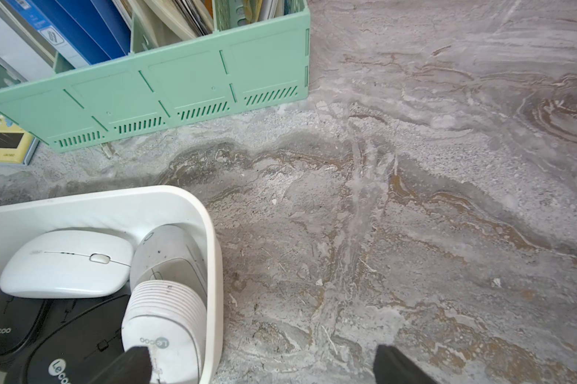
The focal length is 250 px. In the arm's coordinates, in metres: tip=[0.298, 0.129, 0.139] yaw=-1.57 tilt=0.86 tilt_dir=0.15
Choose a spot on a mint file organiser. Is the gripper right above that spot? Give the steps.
Mint file organiser: pixel (232, 71)
Spot straight below the gripper: (290, 340)
Error right in the image ≈ -0.046 m
Error up in the image ≈ 0.232 m
Image right, in the arm's axes = (cos(yaw), sin(yaw)) = (cos(-1.57), sin(-1.57)) = (0.001, -1.000)
Image up, in the arm's axes = (-sin(yaw), cos(yaw)) = (1.000, 0.001)
Move = error right × image right + error up × image up = -0.046 × (0.001, -1.000) + 0.232 × (1.000, 0.001) = (0.232, 0.046) m
Goal = tip + move = (0.298, 0.129) + (0.232, 0.046) = (0.530, 0.175) m
Length of the move = √(0.232² + 0.046²) = 0.237 m
Lined up (within 0.02 m)? 0.237 ≥ 0.02, so no
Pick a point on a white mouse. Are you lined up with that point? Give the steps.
White mouse: pixel (68, 263)
Spot straight below the gripper: (290, 340)
Error right in the image ≈ -0.195 m
Error up in the image ≈ 0.057 m
Image right, in the arm's axes = (cos(yaw), sin(yaw)) = (cos(-1.57), sin(-1.57)) = (0.001, -1.000)
Image up, in the arm's axes = (-sin(yaw), cos(yaw)) = (1.000, 0.001)
Move = error right × image right + error up × image up = -0.195 × (0.001, -1.000) + 0.057 × (1.000, 0.001) = (0.057, 0.195) m
Goal = tip + move = (0.298, 0.129) + (0.057, 0.195) = (0.355, 0.324) m
Length of the move = √(0.057² + 0.195²) = 0.203 m
Lined up (within 0.02 m)? 0.203 ≥ 0.02, so no
